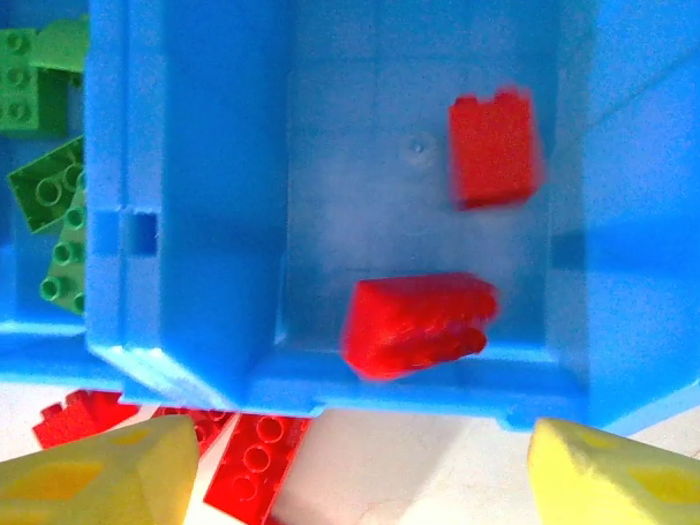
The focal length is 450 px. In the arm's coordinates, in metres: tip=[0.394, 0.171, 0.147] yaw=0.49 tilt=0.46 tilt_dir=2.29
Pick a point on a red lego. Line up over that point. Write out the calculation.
Red lego: at (494, 144)
Going straight down, the gripper lands at: (383, 370)
Gap right in the image ≈ 0.044 m
Gap up in the image ≈ 0.087 m
Image right, in the arm's axes = (cos(yaw), sin(yaw)) = (cos(0.49), sin(0.49)) = (0.882, 0.471)
Image up, in the arm's axes = (-sin(yaw), cos(yaw)) = (-0.471, 0.882)
Move = gap right × image right + gap up × image up = 0.044 × (0.882, 0.471) + 0.087 × (-0.471, 0.882) = (-0.002, 0.097) m
Target = tip + move = (0.394, 0.171) + (-0.002, 0.097) = (0.392, 0.268) m
Distance to move = √((-0.002)² + 0.097²) = 0.097 m
Lined up to begin with (within 0.02 m)? 0.097 ≥ 0.02, so no
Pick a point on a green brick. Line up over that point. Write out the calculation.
Green brick: at (28, 95)
Going straight down, the gripper lands at: (383, 370)
Gap right in the image ≈ -0.173 m
Gap up in the image ≈ 0.117 m
Image right, in the arm's axes = (cos(yaw), sin(yaw)) = (cos(0.49), sin(0.49)) = (0.882, 0.471)
Image up, in the arm's axes = (-sin(yaw), cos(yaw)) = (-0.471, 0.882)
Move = gap right × image right + gap up × image up = -0.173 × (0.882, 0.471) + 0.117 × (-0.471, 0.882) = (-0.208, 0.022) m
Target = tip + move = (0.394, 0.171) + (-0.208, 0.022) = (0.186, 0.193) m
Distance to move = √((-0.208)² + 0.022²) = 0.209 m
Lined up to begin with (within 0.02 m)? 0.209 ≥ 0.02, so no
